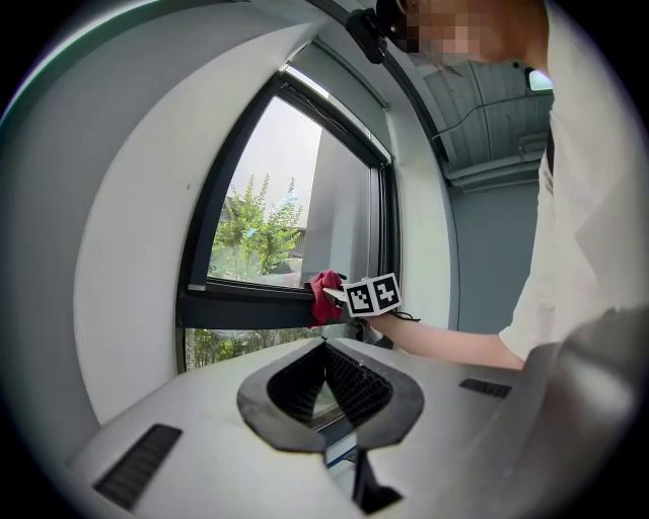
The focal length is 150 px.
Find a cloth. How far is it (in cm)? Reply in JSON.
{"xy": [322, 295], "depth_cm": 40.3}
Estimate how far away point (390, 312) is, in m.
0.265
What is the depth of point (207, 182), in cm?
23.6
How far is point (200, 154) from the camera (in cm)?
16.9
